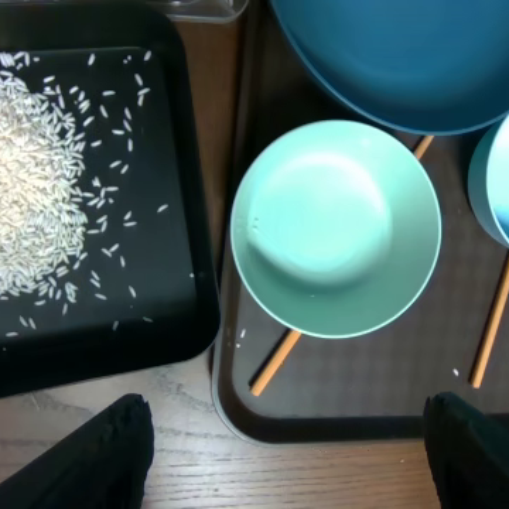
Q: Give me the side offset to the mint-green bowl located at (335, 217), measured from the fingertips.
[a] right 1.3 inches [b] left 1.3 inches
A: a
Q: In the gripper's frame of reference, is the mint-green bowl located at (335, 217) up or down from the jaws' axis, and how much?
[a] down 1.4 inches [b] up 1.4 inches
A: a
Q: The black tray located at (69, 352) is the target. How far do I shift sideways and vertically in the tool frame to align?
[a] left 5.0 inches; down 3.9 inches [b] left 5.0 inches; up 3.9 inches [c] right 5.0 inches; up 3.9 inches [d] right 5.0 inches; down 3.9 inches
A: a
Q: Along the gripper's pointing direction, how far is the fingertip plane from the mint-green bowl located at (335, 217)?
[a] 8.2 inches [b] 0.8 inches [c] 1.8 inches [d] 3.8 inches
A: a
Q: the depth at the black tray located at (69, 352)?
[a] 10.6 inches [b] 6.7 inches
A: a
